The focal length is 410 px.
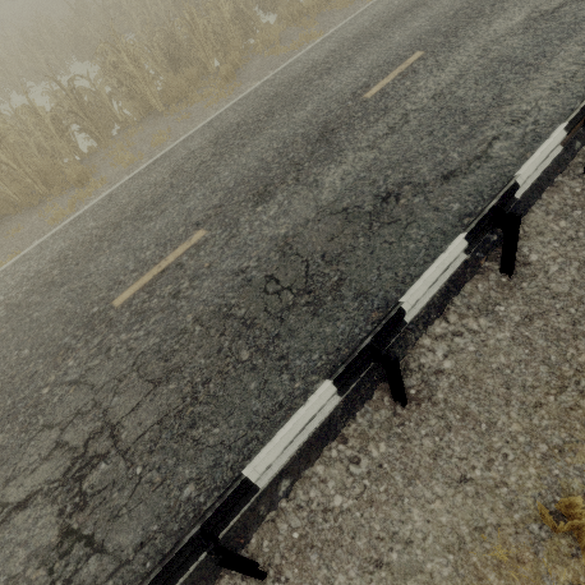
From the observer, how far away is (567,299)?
165 inches

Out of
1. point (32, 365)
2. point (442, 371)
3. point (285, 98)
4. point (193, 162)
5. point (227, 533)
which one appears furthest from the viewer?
point (285, 98)

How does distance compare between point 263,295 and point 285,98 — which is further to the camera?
point 285,98

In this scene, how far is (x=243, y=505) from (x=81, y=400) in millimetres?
2922

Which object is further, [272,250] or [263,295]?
[272,250]

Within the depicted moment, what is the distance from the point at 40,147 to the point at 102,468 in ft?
33.1

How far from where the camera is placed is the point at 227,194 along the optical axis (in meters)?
7.21

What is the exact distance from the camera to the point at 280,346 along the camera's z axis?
15.5 ft

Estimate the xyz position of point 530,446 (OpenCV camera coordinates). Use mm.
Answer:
(2085, 1350, 3355)

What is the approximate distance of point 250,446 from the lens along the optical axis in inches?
158

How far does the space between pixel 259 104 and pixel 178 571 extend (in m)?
9.03

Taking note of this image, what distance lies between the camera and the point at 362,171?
6.45 meters

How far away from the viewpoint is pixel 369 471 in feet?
12.0

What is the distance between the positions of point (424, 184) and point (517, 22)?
4.98 meters

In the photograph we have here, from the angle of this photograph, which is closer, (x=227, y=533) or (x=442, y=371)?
(x=227, y=533)

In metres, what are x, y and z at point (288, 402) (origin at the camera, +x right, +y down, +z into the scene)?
(-0.04, 1.17, 4.22)

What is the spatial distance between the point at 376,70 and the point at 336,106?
136 cm

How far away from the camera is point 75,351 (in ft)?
18.7

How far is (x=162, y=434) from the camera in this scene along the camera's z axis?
439 cm

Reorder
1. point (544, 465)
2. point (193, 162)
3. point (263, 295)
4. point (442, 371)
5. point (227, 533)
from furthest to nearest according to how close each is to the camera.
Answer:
point (193, 162)
point (263, 295)
point (442, 371)
point (227, 533)
point (544, 465)

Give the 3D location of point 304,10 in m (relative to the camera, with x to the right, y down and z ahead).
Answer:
(0.41, -8.28, 12.94)

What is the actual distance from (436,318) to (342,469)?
194 cm

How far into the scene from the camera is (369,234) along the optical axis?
5.50 metres
